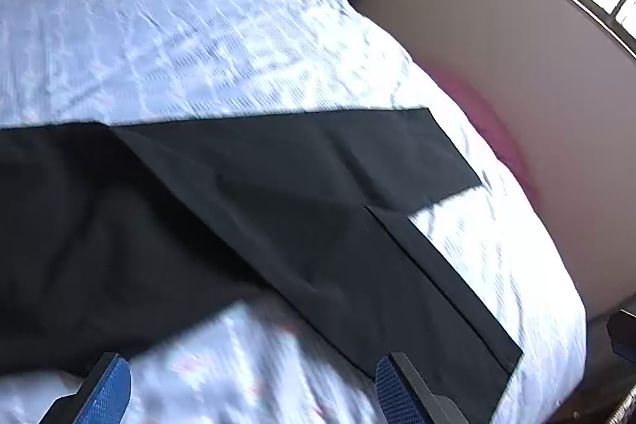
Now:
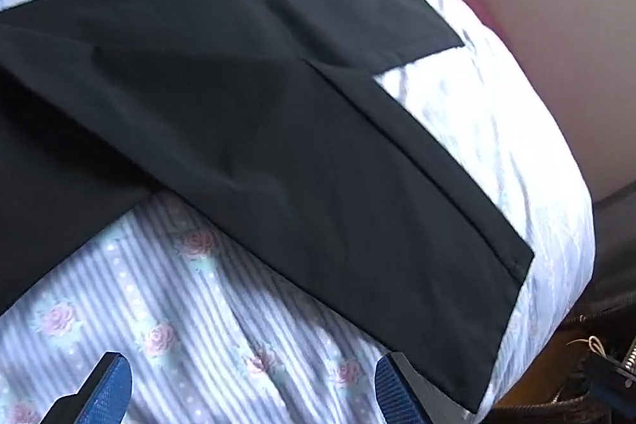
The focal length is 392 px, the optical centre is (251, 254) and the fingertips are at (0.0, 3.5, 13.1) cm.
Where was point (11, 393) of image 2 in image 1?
[145, 412]
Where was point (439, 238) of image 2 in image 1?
[448, 338]
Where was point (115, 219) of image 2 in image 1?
[231, 302]
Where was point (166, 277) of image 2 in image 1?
[264, 346]
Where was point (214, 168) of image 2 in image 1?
[301, 277]
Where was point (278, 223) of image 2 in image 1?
[340, 319]
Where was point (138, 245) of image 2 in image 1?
[246, 322]
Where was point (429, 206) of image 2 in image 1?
[443, 316]
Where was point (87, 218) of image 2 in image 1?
[211, 297]
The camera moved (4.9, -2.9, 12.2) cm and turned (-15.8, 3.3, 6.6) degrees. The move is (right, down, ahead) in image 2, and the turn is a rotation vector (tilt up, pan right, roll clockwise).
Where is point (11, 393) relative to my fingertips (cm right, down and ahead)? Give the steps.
Match in image 1: (145, 412)
Lens distortion: too large to triangulate
Estimated depth ≈ 19.3 cm
Right of the camera ≈ -14.5 cm
Down from the camera ≈ 8.4 cm
From the fingertips = (right, down, depth) − fingertips = (-14.5, 8.4, 19.3) − (0.0, 3.5, 13.1) = (-14.5, 4.9, 6.2) cm
If I closed now, would that point be between the fingertips? no
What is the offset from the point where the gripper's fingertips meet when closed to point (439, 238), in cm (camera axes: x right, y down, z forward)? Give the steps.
Match in image 1: (448, 338)
Lens distortion: too large to triangulate
Estimated depth ≈ 30.2 cm
Right of the camera ≈ 15.8 cm
Down from the camera ≈ -1.3 cm
From the fingertips = (right, down, depth) − fingertips = (15.8, -1.3, 30.2) − (0.0, 3.5, 13.1) = (15.8, -4.8, 17.1) cm
If I closed now, would that point be between the fingertips? no
